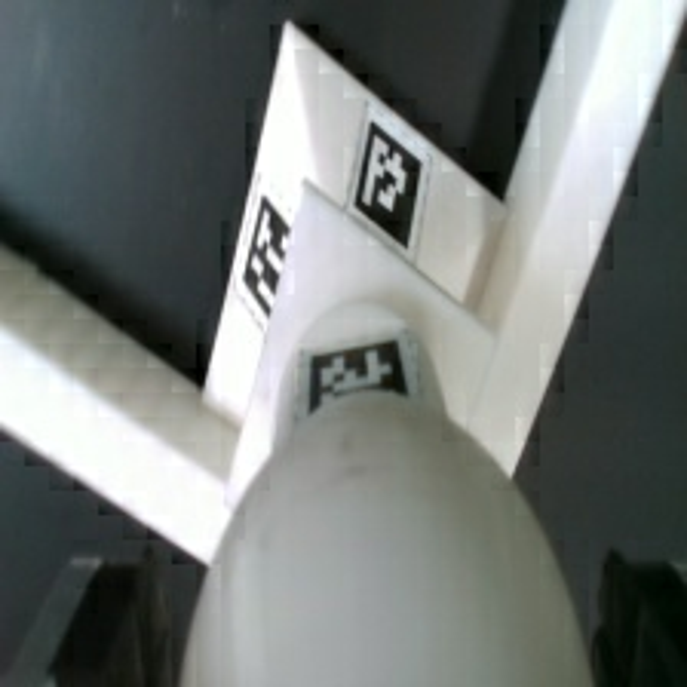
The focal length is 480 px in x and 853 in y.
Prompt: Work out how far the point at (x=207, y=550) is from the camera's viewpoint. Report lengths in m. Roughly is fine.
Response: 0.17 meters

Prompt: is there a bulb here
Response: Yes

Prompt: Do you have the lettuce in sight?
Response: No

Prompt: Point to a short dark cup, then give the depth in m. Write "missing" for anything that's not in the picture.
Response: missing

